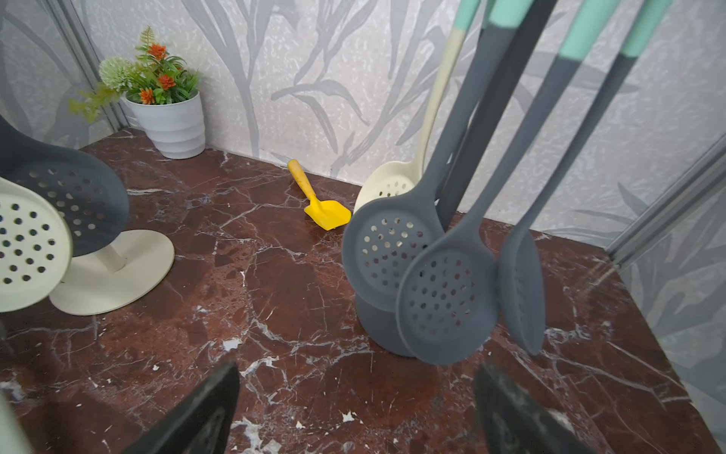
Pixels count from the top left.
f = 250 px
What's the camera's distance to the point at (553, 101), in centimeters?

14 cm

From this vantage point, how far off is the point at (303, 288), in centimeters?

37 cm

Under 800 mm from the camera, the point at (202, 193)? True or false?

True

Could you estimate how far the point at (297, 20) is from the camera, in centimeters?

44 cm

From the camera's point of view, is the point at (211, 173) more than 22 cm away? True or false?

True

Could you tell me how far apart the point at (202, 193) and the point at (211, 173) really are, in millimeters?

66 mm

